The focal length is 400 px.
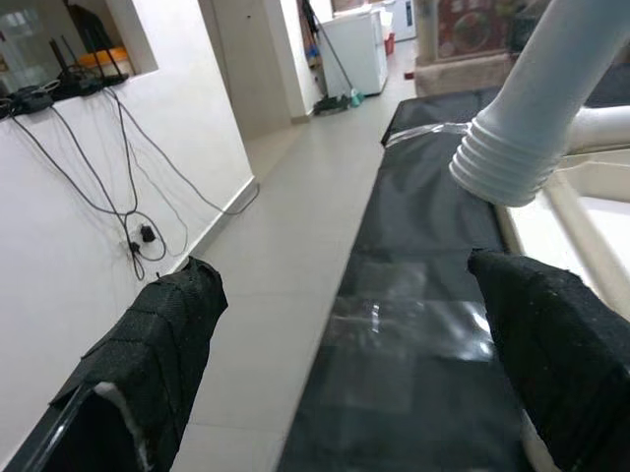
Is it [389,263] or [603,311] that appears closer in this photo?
[603,311]

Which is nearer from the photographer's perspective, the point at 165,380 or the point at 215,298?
the point at 165,380

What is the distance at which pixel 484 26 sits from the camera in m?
1.022

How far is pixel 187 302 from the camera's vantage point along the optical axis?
3.23 inches

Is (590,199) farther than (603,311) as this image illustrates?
Yes

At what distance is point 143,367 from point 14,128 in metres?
1.359

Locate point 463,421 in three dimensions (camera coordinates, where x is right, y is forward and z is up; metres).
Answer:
(0.075, 0.206, -0.097)

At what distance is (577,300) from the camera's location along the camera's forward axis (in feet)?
0.229

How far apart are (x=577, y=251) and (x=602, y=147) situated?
0.114 m

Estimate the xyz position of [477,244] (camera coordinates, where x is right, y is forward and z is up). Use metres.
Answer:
(0.133, 0.334, -0.008)

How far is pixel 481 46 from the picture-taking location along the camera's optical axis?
1.048 m

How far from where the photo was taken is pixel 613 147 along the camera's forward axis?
13.03 inches

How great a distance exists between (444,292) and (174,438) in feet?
0.816

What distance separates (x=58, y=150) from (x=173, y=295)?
4.637 ft

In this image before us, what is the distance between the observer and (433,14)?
1.044 m

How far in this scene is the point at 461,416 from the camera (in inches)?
8.20

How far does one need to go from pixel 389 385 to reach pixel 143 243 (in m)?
1.512

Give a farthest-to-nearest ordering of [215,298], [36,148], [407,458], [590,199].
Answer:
[36,148] → [590,199] → [407,458] → [215,298]

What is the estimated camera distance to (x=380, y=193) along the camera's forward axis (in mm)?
463

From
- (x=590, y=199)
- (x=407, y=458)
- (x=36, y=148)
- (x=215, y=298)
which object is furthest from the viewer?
(x=36, y=148)

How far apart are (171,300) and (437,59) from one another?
1186 millimetres

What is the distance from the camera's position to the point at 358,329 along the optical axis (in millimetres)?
281

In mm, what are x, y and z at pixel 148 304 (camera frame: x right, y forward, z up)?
(-33, 77, -13)
